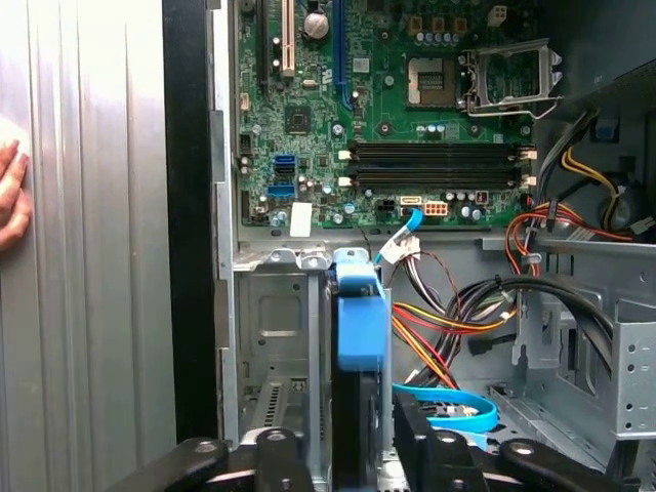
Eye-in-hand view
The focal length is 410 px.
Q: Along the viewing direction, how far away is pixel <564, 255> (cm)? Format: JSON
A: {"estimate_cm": 29.6}
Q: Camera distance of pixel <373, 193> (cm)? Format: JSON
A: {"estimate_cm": 33.4}
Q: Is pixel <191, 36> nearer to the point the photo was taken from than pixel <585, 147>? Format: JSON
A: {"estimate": true}
